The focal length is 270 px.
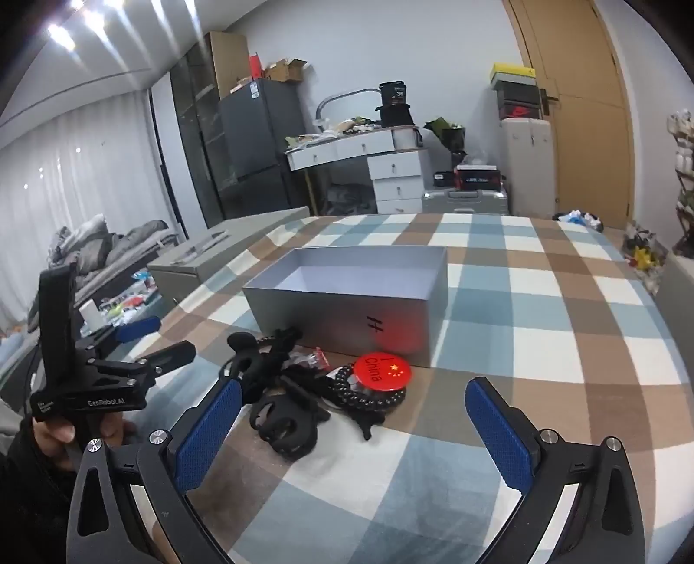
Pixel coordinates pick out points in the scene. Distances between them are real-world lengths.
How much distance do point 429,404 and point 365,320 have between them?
80mm

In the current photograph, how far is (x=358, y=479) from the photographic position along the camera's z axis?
0.135m

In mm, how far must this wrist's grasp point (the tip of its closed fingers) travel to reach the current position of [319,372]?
73

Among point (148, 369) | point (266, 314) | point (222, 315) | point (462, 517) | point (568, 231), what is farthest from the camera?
point (568, 231)

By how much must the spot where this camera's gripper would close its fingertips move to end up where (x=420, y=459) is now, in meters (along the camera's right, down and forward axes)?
(0.039, 0.061, 0.012)

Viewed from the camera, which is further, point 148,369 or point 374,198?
point 374,198

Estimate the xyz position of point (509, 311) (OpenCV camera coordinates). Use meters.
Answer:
(0.159, 0.010, 0.243)

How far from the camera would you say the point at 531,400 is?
0.525ft

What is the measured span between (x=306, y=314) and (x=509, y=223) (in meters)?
0.426

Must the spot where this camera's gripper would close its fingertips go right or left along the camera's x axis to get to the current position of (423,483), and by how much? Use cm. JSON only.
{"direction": "right", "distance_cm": 3.9}

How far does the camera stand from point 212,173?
2131 millimetres

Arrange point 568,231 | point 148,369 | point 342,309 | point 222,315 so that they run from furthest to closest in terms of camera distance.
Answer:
point 568,231 → point 222,315 → point 342,309 → point 148,369

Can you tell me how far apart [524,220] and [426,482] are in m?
0.518

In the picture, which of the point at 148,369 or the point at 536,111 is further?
the point at 536,111

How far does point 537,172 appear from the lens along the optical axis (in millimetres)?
1116

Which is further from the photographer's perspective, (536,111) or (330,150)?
(330,150)

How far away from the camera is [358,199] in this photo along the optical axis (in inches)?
71.98

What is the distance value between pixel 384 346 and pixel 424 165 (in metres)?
1.658

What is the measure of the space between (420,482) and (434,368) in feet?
0.300

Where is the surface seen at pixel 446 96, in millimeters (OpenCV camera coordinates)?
(656, -1468, 1424)

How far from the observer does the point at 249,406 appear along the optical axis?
180 millimetres

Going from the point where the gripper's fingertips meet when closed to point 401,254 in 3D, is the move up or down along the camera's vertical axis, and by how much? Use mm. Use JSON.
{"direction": "up", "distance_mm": 84}

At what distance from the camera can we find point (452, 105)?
1.451 meters

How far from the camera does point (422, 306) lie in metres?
0.177

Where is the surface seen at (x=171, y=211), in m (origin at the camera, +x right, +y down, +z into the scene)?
(-2.203, -1.083, 2.523)

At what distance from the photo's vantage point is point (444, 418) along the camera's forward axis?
0.535ft

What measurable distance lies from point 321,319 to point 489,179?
1.325m
